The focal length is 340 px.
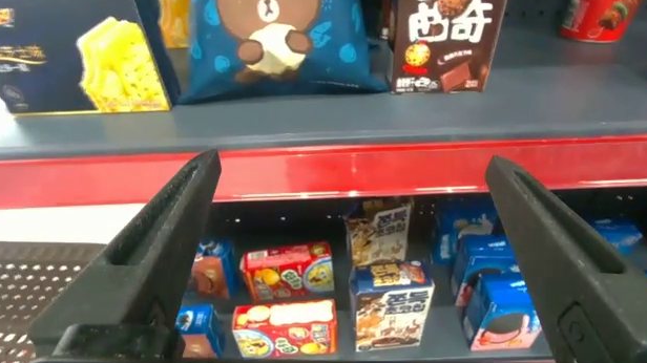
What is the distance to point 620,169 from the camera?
0.927ft

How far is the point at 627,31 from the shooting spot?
475mm

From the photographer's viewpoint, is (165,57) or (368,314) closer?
(165,57)

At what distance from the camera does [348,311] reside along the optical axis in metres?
0.60

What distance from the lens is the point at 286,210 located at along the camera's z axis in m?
0.72

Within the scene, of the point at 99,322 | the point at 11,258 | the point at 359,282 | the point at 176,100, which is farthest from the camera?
the point at 359,282

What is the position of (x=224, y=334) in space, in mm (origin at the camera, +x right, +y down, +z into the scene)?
(-163, 251, 570)

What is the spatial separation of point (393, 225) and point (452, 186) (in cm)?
32.7

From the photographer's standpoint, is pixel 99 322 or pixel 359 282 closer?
pixel 99 322

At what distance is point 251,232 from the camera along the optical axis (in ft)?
2.24

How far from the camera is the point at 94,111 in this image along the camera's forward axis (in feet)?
1.12

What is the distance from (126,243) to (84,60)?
0.30 meters

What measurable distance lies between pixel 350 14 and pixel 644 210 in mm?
730

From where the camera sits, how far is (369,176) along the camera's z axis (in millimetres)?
285

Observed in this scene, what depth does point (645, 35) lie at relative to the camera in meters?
0.47

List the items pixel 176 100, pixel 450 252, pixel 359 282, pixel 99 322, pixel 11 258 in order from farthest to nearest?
pixel 450 252 → pixel 359 282 → pixel 176 100 → pixel 11 258 → pixel 99 322

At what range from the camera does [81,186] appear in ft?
0.98

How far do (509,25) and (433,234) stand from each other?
370 mm

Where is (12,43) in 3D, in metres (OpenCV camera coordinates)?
(-0.268, -0.119, 0.302)

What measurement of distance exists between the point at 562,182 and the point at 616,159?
1.70 inches

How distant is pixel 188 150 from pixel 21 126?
0.18 meters

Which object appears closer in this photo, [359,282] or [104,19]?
[104,19]

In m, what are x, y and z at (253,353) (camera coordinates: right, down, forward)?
(-0.108, 0.265, 0.535)
